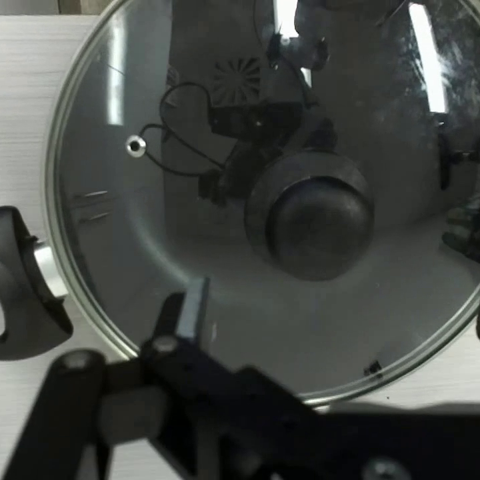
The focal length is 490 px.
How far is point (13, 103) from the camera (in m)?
0.330
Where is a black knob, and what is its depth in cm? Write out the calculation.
Location: (321, 212)
Edge pixels: (283, 269), (351, 188)
Apparent size = sqrt((351 - 283)^2 + (269 - 188)^2) = 106 px
True size: about 4.5 cm
Distance from the camera = focal length * true size / apparent size = 490 * 4.5 / 106 = 20.8 cm
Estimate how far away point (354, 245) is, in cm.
20.5
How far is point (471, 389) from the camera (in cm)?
43.7
